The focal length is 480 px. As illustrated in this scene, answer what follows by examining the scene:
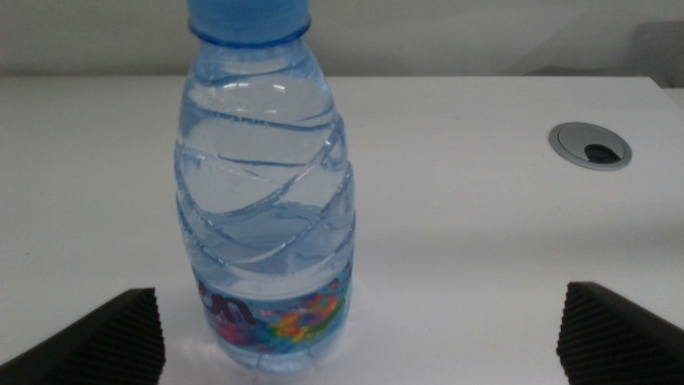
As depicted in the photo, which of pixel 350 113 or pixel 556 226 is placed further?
pixel 350 113

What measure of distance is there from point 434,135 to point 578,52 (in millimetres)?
214

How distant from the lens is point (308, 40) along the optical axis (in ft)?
1.37

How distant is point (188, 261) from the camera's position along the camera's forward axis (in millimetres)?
262

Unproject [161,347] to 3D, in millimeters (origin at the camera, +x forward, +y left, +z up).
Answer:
(123, 46, -40)

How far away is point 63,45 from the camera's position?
0.39 metres

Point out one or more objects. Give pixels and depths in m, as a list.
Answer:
- grey round grommet (590, 144): 0.359 m

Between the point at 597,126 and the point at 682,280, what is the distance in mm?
147

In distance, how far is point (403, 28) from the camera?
42.7cm

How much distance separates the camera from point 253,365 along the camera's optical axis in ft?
0.68

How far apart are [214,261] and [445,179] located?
200mm

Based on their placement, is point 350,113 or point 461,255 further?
point 350,113

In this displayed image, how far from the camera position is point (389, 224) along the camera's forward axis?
0.948ft

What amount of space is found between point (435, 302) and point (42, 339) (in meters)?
0.19

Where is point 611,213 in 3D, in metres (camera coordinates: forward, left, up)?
(0.307, -0.169, -0.013)

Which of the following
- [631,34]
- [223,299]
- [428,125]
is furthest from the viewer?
[631,34]

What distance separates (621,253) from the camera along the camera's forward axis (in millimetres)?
281

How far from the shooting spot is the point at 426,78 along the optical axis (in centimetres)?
43.0
